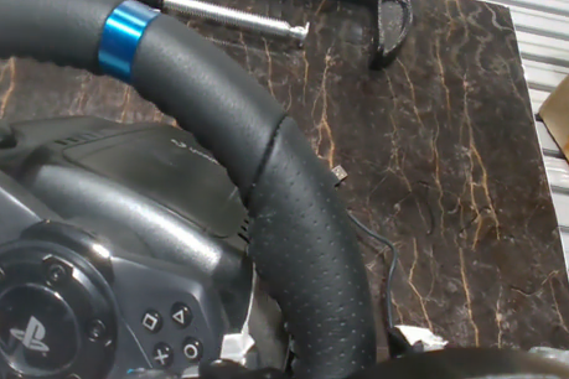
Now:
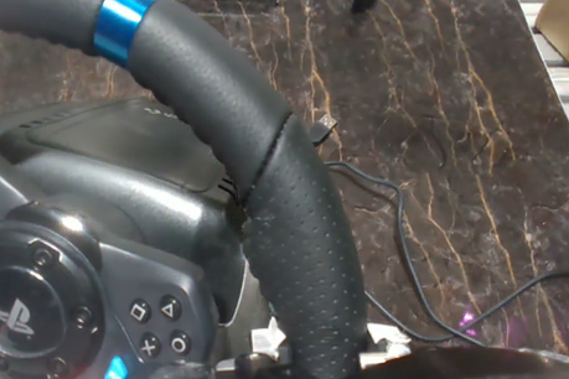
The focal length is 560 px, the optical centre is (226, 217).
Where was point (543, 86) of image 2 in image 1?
[537, 172]
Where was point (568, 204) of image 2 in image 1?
[541, 292]
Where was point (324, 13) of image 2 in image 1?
[342, 64]
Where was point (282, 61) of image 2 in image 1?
[295, 103]
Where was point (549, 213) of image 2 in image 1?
[522, 297]
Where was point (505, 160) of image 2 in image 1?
[489, 238]
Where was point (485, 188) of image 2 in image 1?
[466, 262]
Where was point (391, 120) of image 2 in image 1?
[388, 180]
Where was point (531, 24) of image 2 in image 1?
[535, 110]
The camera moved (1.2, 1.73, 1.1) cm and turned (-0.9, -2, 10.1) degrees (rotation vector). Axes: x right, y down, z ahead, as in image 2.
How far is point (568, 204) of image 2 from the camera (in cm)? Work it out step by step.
Match in image 1: (541, 292)
Lens distortion: small
With the camera's turn undone = (541, 292) rotated by (0.9, 2, -10.1) degrees = (575, 225)
Shift in y = 225 - 204 = 21 px
Pixels from centre = 225 - 217 = 8 px
Depth = (focal length * move down - pixels from centre * move ahead) / shift = (560 * 1.73 - 8 * 1.1) / 21 = (968.8 - 8.8) / 21 = 960 / 21 = 45.7 cm
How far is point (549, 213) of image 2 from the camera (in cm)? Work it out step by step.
Match in image 1: (522, 297)
Lens distortion: small
With the camera's turn undone = (522, 297) rotated by (0.9, 2, -10.1) degrees = (556, 234)
Shift in y = 234 - 213 = 21 px
Pixels from centre = 234 - 217 = 17 px
Depth = (focal length * move down - pixels from centre * move ahead) / shift = (560 * 1.73 - 17 * 1.1) / 21 = (968.8 - 18.7) / 21 = 950.1 / 21 = 45.2 cm
